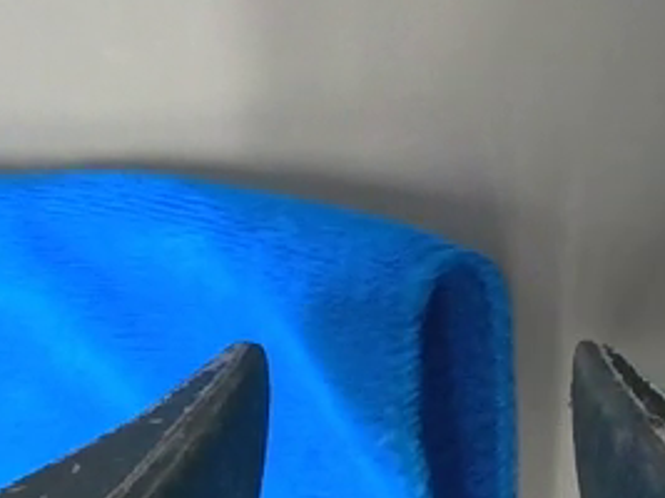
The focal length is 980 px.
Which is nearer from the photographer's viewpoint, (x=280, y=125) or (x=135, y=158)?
(x=280, y=125)

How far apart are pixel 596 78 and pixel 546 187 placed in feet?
0.061

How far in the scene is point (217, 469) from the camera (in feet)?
0.368

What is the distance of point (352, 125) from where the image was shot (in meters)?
0.165

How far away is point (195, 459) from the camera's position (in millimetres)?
102

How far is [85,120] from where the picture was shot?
7.79 inches

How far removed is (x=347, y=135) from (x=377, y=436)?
0.051 meters

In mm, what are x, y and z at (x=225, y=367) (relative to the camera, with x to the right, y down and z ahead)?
(-14, 15, 131)

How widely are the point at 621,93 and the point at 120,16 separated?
0.317ft

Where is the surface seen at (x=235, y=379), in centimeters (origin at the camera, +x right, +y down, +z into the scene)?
(-1.2, 1.6, 12.4)

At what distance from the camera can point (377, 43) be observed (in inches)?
6.23

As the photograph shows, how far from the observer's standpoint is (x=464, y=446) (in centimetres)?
16.2

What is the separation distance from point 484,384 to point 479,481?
0.017 metres

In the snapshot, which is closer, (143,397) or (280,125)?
(280,125)

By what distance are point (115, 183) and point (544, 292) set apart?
87 mm

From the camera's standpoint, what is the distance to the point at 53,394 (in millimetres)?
219

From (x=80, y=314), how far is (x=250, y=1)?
0.249 ft

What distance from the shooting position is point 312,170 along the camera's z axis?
171 millimetres

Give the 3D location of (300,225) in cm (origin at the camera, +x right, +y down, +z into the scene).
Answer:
(-0.5, -0.4, 16.8)

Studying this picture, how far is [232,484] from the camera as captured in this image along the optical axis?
0.120 metres
